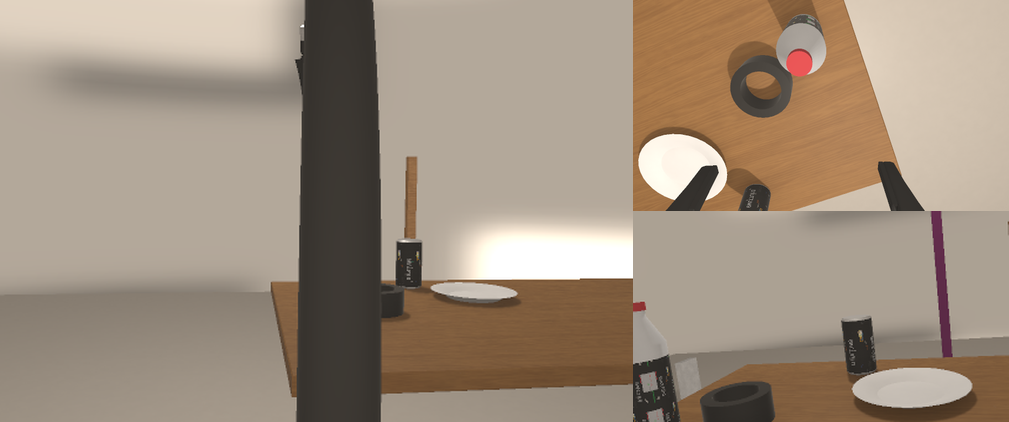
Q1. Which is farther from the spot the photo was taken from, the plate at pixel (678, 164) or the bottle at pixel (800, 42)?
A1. plate

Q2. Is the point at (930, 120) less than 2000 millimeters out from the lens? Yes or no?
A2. Yes

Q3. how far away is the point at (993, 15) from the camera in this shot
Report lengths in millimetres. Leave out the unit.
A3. 1330

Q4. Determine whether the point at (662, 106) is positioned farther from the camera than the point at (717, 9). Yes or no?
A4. Yes

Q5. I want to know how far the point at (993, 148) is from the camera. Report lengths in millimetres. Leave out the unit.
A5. 1685

